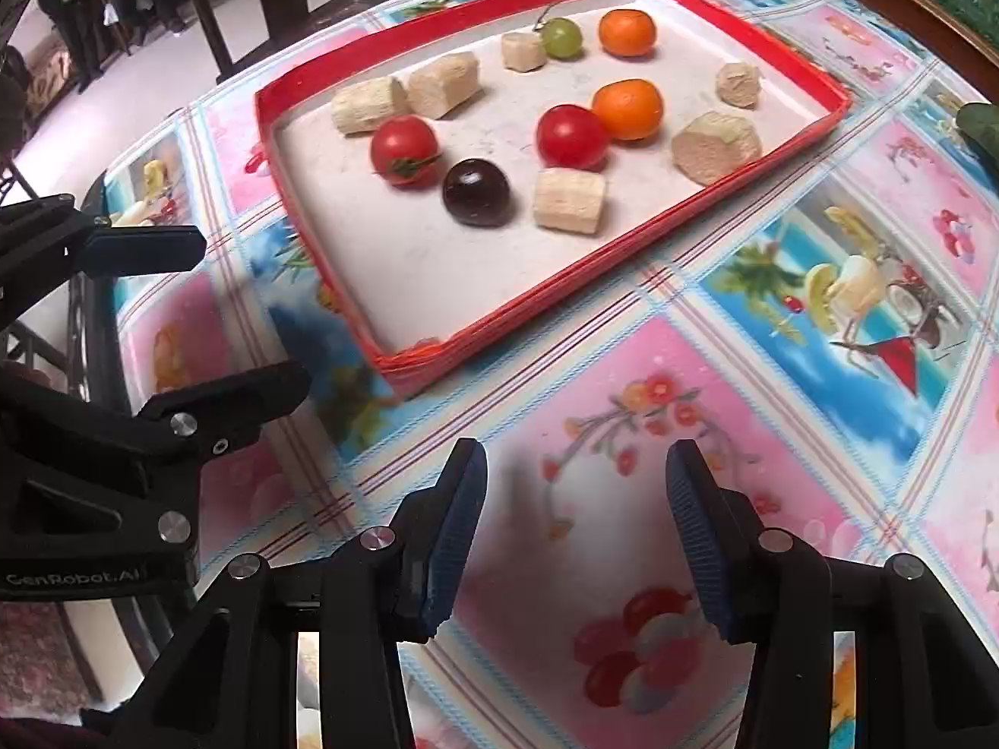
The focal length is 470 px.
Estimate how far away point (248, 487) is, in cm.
12.8
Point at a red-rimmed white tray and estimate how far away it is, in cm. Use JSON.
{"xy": [712, 186], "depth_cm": 16.7}
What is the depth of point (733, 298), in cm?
18.2
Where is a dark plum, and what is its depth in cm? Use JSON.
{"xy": [478, 191], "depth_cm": 16.7}
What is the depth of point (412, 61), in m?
0.24
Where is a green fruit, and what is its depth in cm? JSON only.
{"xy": [559, 37], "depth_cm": 23.5}
